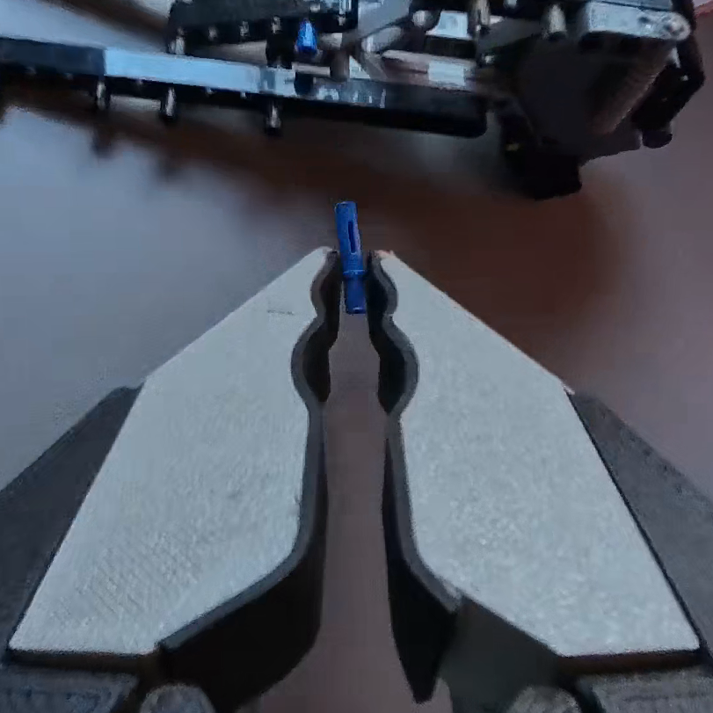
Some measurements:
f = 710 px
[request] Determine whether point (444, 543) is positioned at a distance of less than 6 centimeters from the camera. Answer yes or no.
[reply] No
